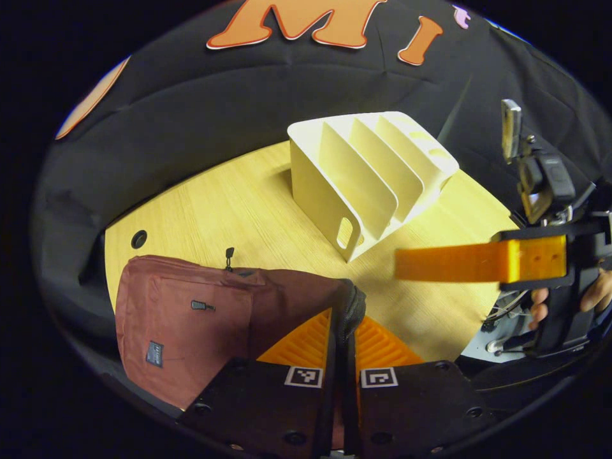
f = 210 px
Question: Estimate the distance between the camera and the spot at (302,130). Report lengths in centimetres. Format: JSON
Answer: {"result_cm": 35.3}

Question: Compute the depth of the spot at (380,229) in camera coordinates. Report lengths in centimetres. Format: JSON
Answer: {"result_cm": 37.8}

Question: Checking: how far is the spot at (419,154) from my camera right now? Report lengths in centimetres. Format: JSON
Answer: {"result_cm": 39.7}

